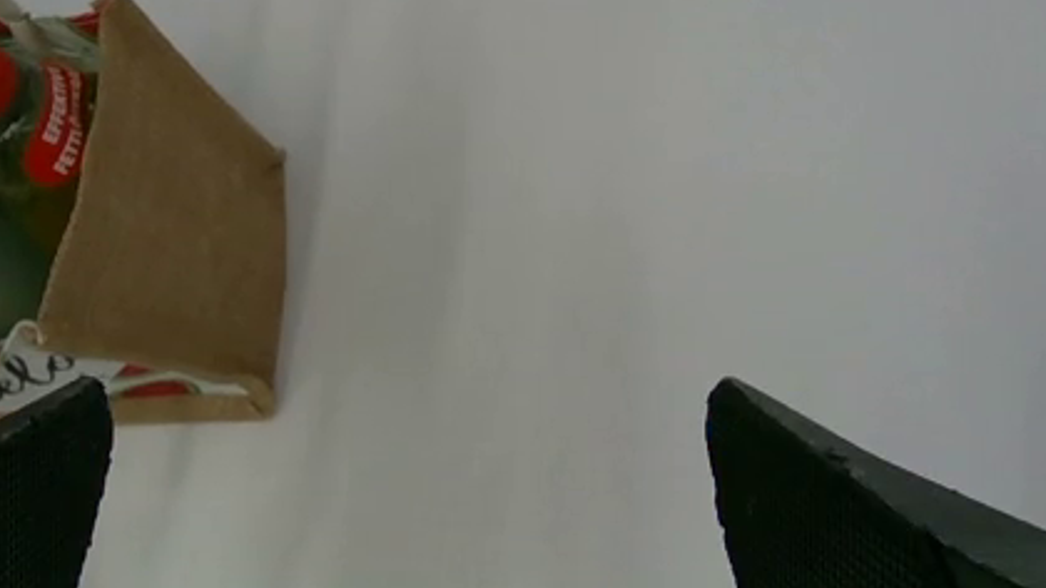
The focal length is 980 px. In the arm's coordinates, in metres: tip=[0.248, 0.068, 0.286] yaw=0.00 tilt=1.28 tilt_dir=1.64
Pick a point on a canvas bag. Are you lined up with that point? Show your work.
Canvas bag: pixel (165, 290)
Going straight down, the gripper lands at: (574, 569)
Error right in the image: about -0.146 m
Error up in the image: about 0.101 m
Image right, in the arm's axes = (cos(yaw), sin(yaw)) = (cos(0.00), sin(0.00)) = (1.000, 0.000)
Image up, in the arm's axes = (-sin(yaw), cos(yaw)) = (0.000, 1.000)
Move = error right * image right + error up * image up = -0.146 * (1.000, 0.000) + 0.101 * (0.000, 1.000) = (-0.146, 0.101) m
Goal = tip + move = (0.248, 0.068) + (-0.146, 0.101) = (0.102, 0.169) m
Length of the move = sqrt((-0.146)^2 + 0.101^2) = 0.178 m
Lined up (within 0.02 m)? 0.178 >= 0.02, so no
